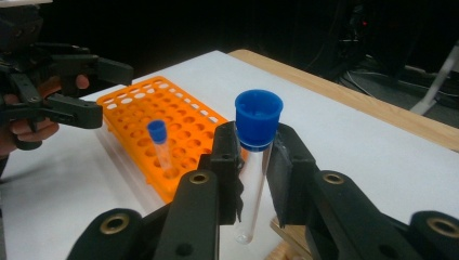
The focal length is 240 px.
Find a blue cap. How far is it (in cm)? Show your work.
Position in the image: (259, 104)
Opposite edges: (258, 90), (258, 150)
Size in the image = 150 - 90 = 60 px
Actual size ≈ 2.0 cm
Distance from the camera = focal length · actual size / size in the image = 240 · 2.0 / 60 = 8.0 cm
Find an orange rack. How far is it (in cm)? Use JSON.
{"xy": [152, 100], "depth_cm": 37.3}
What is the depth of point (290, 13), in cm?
138.8
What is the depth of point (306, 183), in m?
0.074
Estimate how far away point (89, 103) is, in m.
0.196
